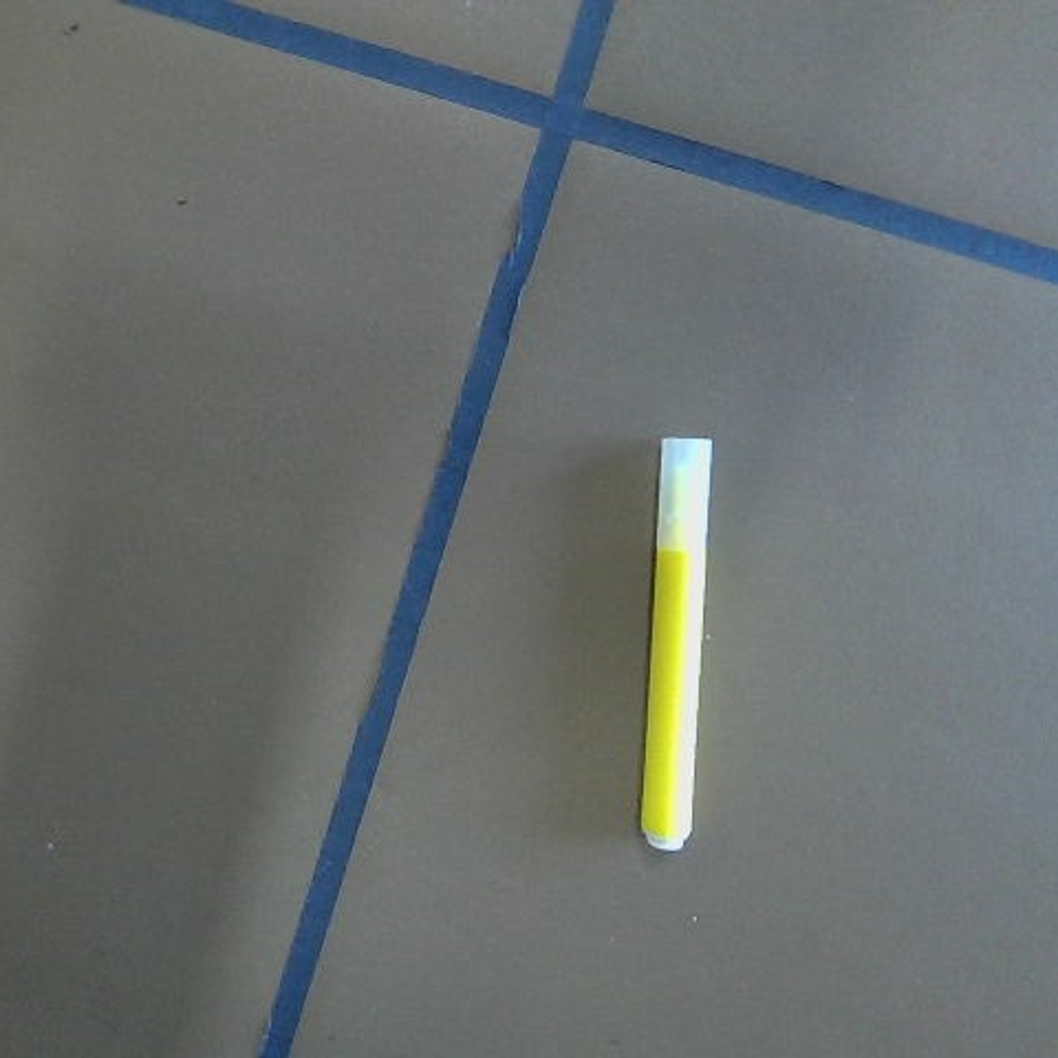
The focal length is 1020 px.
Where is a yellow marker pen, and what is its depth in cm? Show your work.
Location: (682, 538)
Endpoints: (665, 849), (687, 440)
Size in pixels = sqrt((687 - 665)^2 + (849 - 440)^2) = 410 px
True size: about 13.3 cm
Depth = focal length * true size / size in pixels = 1020 * 13.3 / 410 = 33.1 cm
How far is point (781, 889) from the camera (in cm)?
33.9
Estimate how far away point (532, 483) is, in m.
0.333
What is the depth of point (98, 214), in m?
0.331
